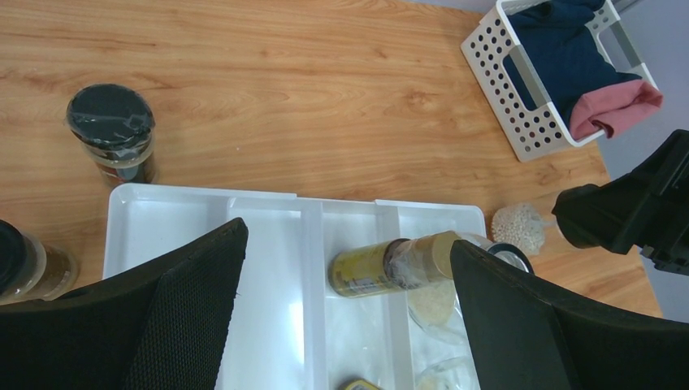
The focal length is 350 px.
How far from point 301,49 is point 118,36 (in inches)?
6.82

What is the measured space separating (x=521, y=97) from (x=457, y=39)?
13.2 cm

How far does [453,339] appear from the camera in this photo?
35.8cm

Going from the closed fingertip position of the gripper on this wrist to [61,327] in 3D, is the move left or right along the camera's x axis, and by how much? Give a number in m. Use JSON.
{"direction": "left", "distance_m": 0.044}

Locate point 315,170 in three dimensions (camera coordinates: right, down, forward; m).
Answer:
(-0.036, -0.029, 0.359)

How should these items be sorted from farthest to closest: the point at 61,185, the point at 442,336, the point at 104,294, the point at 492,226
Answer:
the point at 492,226, the point at 442,336, the point at 61,185, the point at 104,294

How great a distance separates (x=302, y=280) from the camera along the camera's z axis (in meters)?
0.32

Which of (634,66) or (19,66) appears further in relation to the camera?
(634,66)

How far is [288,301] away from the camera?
31.0 centimetres

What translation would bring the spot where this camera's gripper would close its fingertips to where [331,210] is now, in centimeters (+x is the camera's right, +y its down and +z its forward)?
(-1.8, -0.7, 19.3)

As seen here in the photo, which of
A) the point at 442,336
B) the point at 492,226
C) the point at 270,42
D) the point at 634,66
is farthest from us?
the point at 634,66

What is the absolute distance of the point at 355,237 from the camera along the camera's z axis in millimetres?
353

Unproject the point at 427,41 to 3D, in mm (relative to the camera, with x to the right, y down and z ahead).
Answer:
(106, -217, 481)

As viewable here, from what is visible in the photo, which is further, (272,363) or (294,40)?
(294,40)

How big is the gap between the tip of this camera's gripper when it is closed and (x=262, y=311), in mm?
185

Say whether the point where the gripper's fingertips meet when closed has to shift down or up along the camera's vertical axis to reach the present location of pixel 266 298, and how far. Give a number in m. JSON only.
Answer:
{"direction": "down", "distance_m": 0.068}

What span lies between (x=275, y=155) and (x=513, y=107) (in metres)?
0.33

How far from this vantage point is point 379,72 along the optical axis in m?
0.43

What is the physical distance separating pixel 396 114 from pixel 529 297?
35.9 cm

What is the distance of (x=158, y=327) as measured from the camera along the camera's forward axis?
0.08 meters

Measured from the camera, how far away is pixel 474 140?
1.537 feet

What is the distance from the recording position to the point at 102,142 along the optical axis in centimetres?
19.0

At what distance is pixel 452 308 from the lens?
1.210ft

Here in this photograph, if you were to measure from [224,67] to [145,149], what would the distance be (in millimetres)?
158

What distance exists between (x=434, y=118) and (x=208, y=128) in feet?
0.89

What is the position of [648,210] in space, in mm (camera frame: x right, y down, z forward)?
(223, 9, 259)
